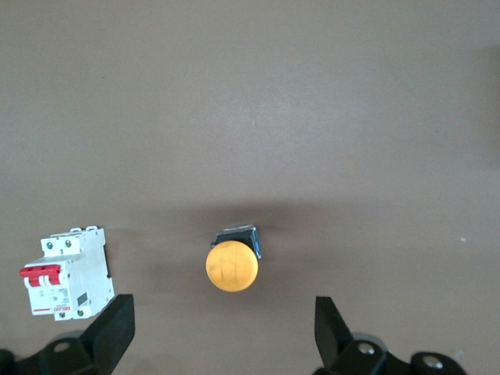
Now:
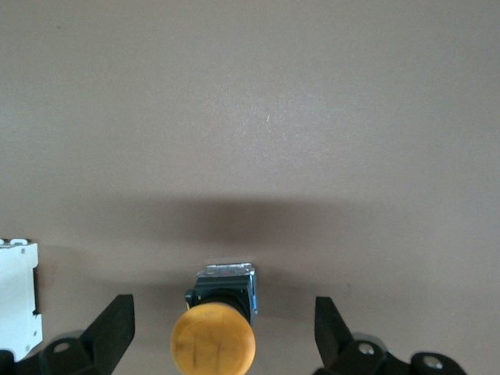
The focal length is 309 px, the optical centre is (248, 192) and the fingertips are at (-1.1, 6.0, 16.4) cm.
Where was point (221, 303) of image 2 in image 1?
[234, 241]
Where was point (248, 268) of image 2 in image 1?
[251, 227]
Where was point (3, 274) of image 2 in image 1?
[88, 248]
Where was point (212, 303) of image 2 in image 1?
[228, 241]
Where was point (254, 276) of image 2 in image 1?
[255, 231]
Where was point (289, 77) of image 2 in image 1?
[264, 92]
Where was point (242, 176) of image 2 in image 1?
[240, 164]
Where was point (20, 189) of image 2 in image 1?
[87, 191]
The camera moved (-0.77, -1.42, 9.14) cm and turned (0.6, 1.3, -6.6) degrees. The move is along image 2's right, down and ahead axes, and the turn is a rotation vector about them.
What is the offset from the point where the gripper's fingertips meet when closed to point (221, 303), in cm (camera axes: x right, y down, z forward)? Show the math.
Match in image 1: (234, 241)
Lens distortion: small
With the camera's turn undone = (234, 241) rotated by (-0.6, -1.3, 6.6) degrees = (221, 242)
Disparity in y = 242 - 303 = -61 px
Pixels from centre = 242 - 192 = 50 px
Depth = (focal length * move down - pixels from centre * move ahead) / disparity = (309 * (-1.42) - 50 * 9.14) / (-61) = (-438.78 - 457) / (-61) = -895.78 / (-61) = 14.7 cm
Right of the camera = (x - centre x) * depth / focal length = (221 - 248) * 14.7 / 309 = -1.3 cm
Down from the camera = (y - centre y) * depth / focal length = (303 - 192) * 14.7 / 309 = 5.3 cm
Offset = (right, down, depth) - fingertips = (-1.3, 5.3, 14.7) - (-1.1, 6.0, 16.4) = (-0.2, -0.7, -1.7) cm
Between the fingers? yes
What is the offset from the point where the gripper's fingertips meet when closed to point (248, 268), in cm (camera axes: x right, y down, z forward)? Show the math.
Match in image 1: (251, 227)
Lens distortion: small
With the camera's turn undone = (251, 227) rotated by (-0.6, -1.3, 6.6) degrees = (240, 230)
Disparity in y = 230 - 268 = -38 px
Pixels from centre = 230 - 192 = 38 px
Depth = (focal length * move down - pixels from centre * move ahead) / disparity = (309 * (-1.42) - 38 * 9.14) / (-38) = (-438.78 - 347.32) / (-38) = -786.1 / (-38) = 20.7 cm
Right of the camera = (x - centre x) * depth / focal length = (248 - 248) * 20.7 / 309 = 0.0 cm
Down from the camera = (y - centre y) * depth / focal length = (268 - 192) * 20.7 / 309 = 5.1 cm
Offset = (right, down, depth) - fingertips = (0.0, 5.1, 20.7) - (-1.1, 6.0, 16.4) = (1.1, -0.9, 4.3) cm
Between the fingers? no
